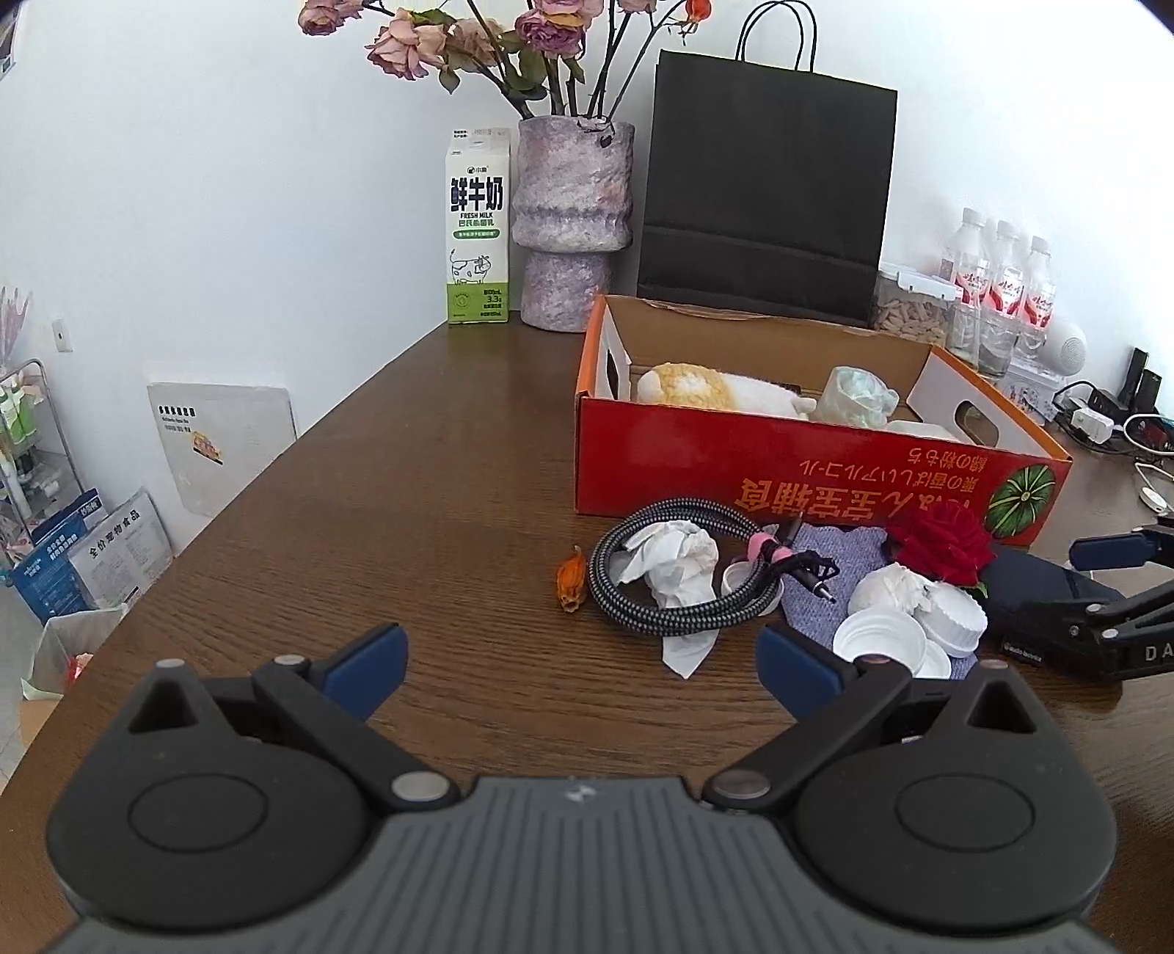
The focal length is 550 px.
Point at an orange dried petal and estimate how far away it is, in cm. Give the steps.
Position in the image: (572, 571)
Endpoints: (571, 556), (571, 611)
Size in pixels = 611 - 556 = 55 px
True size ≈ 2.6 cm
Distance from the camera = focal length × true size / size in pixels = 550 × 2.6 / 55 = 26.0 cm
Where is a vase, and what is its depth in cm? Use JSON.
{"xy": [572, 197], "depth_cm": 49.8}
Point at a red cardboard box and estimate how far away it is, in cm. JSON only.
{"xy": [637, 455], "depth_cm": 27.8}
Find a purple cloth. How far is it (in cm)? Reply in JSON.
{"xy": [858, 551], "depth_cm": 27.4}
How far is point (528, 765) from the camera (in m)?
0.18
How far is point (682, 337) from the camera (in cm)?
46.6
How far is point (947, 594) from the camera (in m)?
0.22
